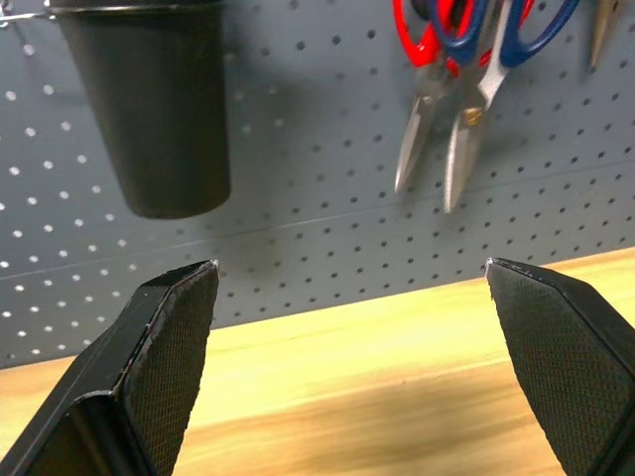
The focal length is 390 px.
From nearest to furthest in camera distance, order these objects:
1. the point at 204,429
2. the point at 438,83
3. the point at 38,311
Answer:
the point at 438,83
the point at 204,429
the point at 38,311

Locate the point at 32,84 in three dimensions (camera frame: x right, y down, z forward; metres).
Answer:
(-0.180, -0.098, 0.246)

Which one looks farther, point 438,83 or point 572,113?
point 572,113

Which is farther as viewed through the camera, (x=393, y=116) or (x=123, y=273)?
(x=123, y=273)

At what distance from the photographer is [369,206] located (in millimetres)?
332

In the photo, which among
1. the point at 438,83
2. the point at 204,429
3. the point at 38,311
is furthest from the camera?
the point at 38,311

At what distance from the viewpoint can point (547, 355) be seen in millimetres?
79

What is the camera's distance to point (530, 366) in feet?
0.280

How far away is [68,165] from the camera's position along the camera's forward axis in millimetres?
276

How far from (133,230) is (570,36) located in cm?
35.4

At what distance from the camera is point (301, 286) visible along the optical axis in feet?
1.225

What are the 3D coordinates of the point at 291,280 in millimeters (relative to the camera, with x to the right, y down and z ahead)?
(-23, 39, 368)

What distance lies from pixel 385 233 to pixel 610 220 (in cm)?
22.7

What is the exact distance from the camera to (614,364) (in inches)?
2.39

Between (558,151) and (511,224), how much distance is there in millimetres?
74

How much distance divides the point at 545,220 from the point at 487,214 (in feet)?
0.203

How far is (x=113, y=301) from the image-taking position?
14.15 inches

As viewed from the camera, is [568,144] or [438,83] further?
[568,144]

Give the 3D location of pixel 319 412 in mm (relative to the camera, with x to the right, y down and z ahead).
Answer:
(4, 134, 301)

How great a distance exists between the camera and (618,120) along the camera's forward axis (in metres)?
0.313

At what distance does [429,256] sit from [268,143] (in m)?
0.186

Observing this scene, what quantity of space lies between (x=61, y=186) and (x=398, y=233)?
0.272 m

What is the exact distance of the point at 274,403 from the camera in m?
0.312
